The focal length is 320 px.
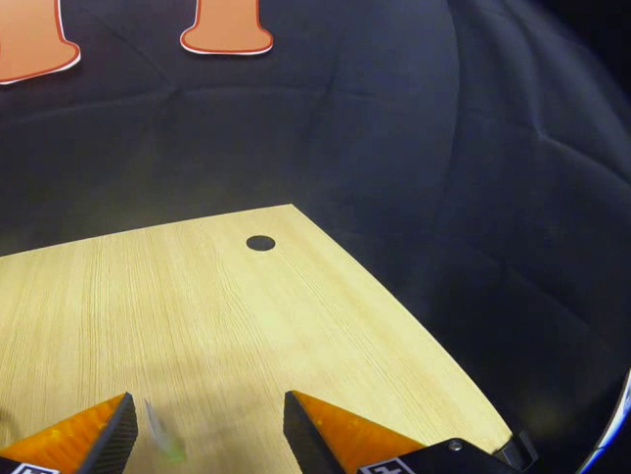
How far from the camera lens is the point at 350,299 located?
47.8 centimetres

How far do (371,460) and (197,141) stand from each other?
544 millimetres

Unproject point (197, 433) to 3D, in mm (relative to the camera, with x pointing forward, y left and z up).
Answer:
(240, 99, -220)

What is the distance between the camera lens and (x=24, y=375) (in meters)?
0.220

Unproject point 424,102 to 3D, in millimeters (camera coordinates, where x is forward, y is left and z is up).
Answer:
(595, -261, 319)

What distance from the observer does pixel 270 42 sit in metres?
0.445

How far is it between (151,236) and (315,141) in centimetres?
39.4

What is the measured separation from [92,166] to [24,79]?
21.4 centimetres

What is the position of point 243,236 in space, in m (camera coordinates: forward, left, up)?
(0.585, 0.135, 0.001)

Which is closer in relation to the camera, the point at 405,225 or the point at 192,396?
the point at 192,396

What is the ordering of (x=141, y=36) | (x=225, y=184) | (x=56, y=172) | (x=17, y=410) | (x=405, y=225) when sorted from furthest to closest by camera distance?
(x=405, y=225) → (x=225, y=184) → (x=56, y=172) → (x=141, y=36) → (x=17, y=410)

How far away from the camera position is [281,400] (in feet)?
0.986

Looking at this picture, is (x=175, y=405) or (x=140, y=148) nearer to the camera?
(x=175, y=405)

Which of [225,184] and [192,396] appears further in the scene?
[225,184]

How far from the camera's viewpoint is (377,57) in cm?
55.4

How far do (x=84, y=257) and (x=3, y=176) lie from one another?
0.750 ft

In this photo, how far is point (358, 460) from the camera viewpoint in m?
0.083

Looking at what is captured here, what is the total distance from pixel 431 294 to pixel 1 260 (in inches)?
40.38

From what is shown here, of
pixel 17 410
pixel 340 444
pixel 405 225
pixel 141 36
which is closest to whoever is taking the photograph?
pixel 340 444

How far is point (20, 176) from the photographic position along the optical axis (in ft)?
1.097

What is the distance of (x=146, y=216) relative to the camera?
0.535 m

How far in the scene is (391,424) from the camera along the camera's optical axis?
292mm

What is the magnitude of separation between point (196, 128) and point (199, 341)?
0.384m
